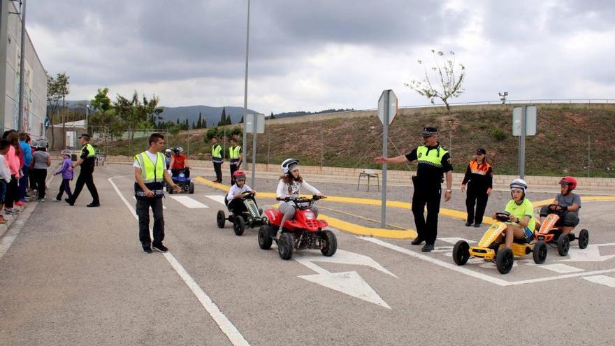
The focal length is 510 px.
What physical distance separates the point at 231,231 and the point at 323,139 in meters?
37.9

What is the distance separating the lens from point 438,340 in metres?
4.41

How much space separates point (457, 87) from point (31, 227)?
144ft

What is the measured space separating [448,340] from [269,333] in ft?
5.07

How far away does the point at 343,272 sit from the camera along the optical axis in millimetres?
6875

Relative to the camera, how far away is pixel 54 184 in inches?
804

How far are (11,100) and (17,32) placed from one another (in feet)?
18.0

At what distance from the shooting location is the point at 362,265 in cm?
737

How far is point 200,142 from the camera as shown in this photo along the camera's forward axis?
182 feet

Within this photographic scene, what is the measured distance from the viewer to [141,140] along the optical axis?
199 ft

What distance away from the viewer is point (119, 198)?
1569 centimetres

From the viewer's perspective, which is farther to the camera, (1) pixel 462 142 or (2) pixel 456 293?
(1) pixel 462 142

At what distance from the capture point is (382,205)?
1049 centimetres

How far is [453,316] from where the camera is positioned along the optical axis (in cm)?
507

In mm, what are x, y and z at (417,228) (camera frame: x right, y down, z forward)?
(1937, 971, 9031)

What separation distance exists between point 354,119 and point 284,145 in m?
8.26

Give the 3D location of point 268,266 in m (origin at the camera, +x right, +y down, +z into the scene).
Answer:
(-0.54, 1.30, 7.12)

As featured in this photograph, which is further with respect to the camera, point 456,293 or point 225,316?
point 456,293

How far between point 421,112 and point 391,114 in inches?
1621

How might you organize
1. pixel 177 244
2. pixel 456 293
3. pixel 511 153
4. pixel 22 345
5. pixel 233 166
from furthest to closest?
1. pixel 511 153
2. pixel 233 166
3. pixel 177 244
4. pixel 456 293
5. pixel 22 345

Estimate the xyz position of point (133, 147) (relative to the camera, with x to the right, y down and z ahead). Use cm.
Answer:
(-1960, -291, 5769)

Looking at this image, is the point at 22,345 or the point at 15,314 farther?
the point at 15,314

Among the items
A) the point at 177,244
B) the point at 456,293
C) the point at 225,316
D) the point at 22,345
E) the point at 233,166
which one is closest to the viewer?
the point at 22,345
